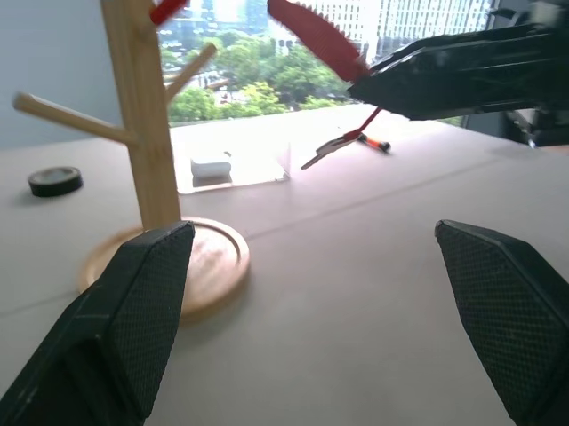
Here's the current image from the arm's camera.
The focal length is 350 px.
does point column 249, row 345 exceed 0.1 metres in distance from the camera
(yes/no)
yes
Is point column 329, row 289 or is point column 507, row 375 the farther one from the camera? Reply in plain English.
Between point column 329, row 289 and point column 507, row 375, the one lying at greater depth is point column 329, row 289.
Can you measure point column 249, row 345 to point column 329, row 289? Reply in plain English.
The straight-line distance between point column 249, row 345 and point column 329, row 289 is 0.086 metres.
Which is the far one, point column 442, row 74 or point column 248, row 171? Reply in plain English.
Of point column 442, row 74 and point column 248, row 171, the camera is farther from point column 248, row 171.
